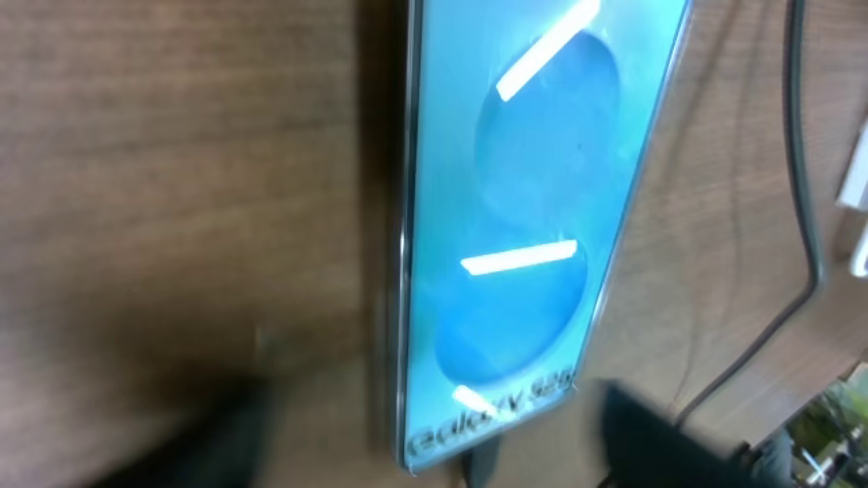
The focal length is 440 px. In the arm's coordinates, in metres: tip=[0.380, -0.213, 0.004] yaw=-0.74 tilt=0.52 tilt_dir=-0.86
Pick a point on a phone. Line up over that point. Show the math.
Phone: at (537, 75)
Where the gripper would land: (401, 360)
Offset right in the picture ≈ 0.030 m
Offset up in the picture ≈ 0.064 m
Picture right, in the arm's axes = (cos(yaw), sin(yaw)) = (cos(-0.74), sin(-0.74)) = (0.738, -0.674)
Picture up, in the arm's axes = (-sin(yaw), cos(yaw)) = (0.674, 0.738)
Move = offset right * picture right + offset up * picture up = 0.030 * (0.738, -0.674) + 0.064 * (0.674, 0.738) = (0.065, 0.027) m
New position = tip + move = (0.380, -0.213) + (0.065, 0.027) = (0.445, -0.186) m
Distance to move = sqrt(0.065^2 + 0.027^2) = 0.070 m
Lined up to begin with (within 0.02 m)? 0.070 >= 0.02, so no
